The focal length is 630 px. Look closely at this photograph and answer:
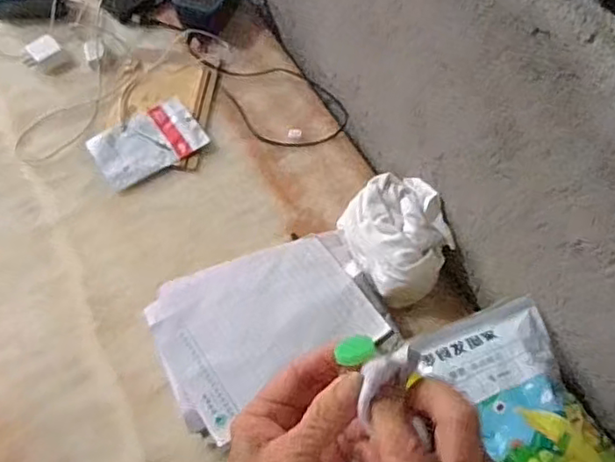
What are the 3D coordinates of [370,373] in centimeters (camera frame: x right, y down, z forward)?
(3.2, 7.2, 31.5)

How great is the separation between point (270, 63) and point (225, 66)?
79mm

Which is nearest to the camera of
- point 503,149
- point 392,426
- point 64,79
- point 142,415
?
point 392,426

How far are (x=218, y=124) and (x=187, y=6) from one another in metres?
0.252

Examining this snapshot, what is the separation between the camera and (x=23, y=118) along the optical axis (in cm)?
105.4

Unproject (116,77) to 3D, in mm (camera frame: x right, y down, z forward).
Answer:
(-324, -260, 1094)

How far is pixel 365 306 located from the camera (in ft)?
2.770

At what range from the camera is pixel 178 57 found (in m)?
1.109

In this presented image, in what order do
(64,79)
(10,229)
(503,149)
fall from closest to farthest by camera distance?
1. (503,149)
2. (10,229)
3. (64,79)

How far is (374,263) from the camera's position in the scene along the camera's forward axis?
2.859 feet

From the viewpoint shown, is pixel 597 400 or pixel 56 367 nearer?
pixel 597 400

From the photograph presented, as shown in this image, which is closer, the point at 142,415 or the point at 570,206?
the point at 570,206

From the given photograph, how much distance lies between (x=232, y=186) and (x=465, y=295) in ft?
1.294

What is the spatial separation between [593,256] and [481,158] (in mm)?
178

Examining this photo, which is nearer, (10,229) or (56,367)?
(56,367)

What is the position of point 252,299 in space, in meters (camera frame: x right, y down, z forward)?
(-0.074, 0.093, 0.854)

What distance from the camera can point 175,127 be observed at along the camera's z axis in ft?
3.400

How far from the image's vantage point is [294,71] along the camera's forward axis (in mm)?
1099

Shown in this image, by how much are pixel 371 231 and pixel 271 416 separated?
1.826 ft

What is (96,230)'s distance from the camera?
0.956 metres

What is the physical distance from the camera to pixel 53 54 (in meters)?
1.108

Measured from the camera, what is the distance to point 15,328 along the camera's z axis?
0.885 metres

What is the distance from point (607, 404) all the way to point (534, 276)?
16.7 cm
